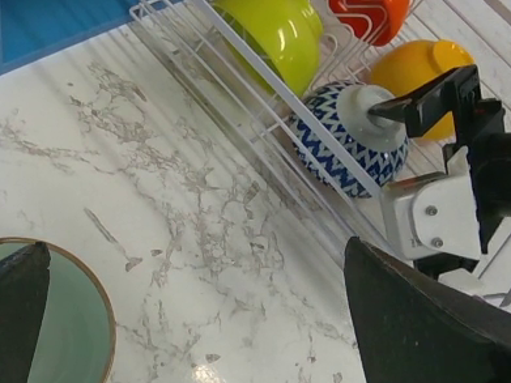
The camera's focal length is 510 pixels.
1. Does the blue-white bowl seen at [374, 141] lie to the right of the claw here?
yes
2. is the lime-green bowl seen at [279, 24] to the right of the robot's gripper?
yes
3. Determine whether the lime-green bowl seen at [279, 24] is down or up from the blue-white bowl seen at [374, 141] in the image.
up
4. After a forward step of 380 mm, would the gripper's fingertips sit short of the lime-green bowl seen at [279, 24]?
no
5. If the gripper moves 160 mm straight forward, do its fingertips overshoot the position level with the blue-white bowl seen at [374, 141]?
no
